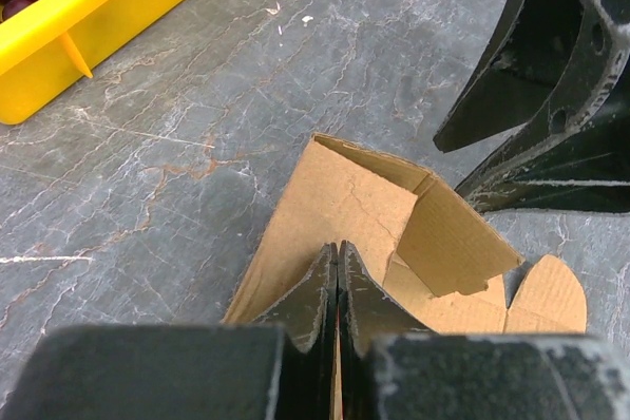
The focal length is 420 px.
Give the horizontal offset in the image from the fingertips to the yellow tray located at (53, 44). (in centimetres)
14cm to the left.

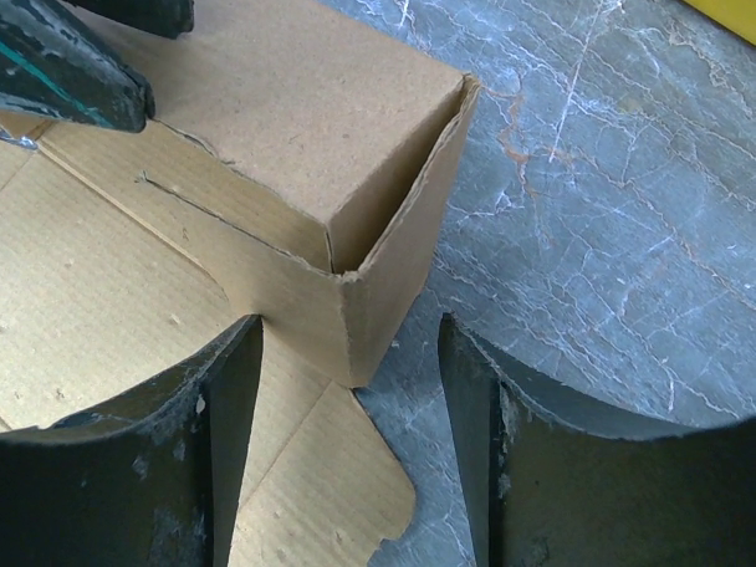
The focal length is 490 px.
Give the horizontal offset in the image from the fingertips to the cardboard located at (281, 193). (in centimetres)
1cm to the left.

